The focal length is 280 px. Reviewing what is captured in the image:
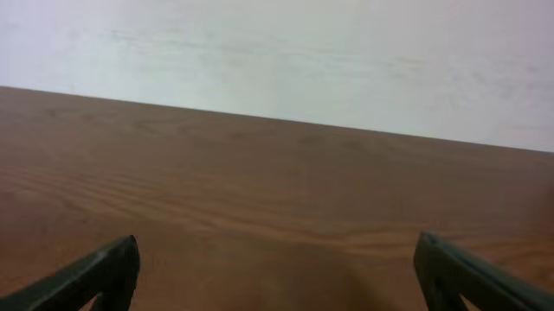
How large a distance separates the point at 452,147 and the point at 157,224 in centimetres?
54.6

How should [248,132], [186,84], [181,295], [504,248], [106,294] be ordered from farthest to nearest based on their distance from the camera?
1. [186,84]
2. [248,132]
3. [504,248]
4. [181,295]
5. [106,294]

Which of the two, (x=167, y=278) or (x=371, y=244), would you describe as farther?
(x=371, y=244)

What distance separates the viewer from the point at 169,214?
0.340 metres

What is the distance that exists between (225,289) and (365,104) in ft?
1.438

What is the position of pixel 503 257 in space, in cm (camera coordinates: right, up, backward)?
(26.1, -11.9, -31.8)

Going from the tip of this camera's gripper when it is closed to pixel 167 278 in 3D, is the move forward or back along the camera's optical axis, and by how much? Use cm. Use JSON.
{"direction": "forward", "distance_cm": 17.2}

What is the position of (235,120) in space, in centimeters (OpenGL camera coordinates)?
(-8.3, 7.1, -59.0)

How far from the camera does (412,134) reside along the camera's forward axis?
0.574m

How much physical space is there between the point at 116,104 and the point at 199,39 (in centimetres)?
24.4

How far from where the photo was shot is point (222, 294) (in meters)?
0.257

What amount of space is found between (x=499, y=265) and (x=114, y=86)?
746 millimetres

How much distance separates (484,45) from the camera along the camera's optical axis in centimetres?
47.8

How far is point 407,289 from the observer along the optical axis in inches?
10.79

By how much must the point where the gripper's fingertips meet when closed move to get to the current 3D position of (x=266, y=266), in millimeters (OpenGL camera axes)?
(-8, -80, -191)

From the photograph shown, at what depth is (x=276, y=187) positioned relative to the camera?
401mm

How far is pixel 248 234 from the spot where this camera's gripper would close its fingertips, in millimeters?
237

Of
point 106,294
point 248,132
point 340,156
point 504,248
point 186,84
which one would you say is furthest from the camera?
point 186,84

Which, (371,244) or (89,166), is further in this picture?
(89,166)

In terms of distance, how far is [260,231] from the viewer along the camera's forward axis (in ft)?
1.076

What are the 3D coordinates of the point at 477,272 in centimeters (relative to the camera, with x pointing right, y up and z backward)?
(4.9, -2.9, -6.7)

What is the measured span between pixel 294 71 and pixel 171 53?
0.838 ft

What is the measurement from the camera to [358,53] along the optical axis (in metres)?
0.516

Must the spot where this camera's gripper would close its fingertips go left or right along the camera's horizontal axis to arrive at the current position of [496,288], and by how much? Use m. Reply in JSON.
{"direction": "right", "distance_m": 0.049}

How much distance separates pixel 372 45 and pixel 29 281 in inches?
22.36

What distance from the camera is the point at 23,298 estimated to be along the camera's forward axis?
5.8 centimetres
